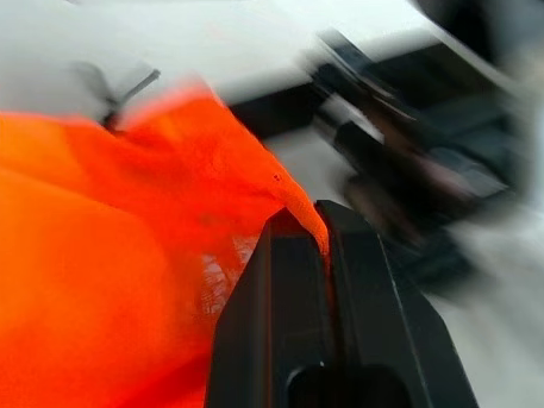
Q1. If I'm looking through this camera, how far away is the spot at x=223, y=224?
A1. 11.4 centimeters

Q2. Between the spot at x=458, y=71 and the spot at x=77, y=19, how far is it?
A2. 18.3 centimeters

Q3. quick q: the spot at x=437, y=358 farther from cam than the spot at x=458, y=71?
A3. no

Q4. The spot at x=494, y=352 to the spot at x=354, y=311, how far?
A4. 17.6 centimeters

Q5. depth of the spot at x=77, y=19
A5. 22.4 centimeters

